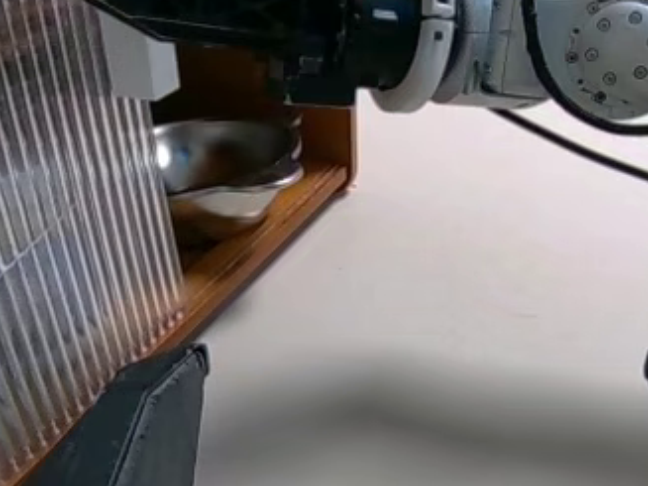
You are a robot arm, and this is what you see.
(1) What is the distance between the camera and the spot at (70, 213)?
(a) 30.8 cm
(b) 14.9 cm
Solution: a
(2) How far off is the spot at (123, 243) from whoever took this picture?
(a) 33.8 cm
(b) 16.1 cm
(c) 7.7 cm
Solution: a
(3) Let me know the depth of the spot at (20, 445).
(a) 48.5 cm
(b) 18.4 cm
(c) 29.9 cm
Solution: c
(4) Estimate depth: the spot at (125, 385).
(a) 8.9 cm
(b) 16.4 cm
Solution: a
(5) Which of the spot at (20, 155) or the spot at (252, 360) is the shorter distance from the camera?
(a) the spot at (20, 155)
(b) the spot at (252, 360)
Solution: a
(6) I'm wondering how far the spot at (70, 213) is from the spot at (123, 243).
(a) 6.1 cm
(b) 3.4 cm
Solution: b
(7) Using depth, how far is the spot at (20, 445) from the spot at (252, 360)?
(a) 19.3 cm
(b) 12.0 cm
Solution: b
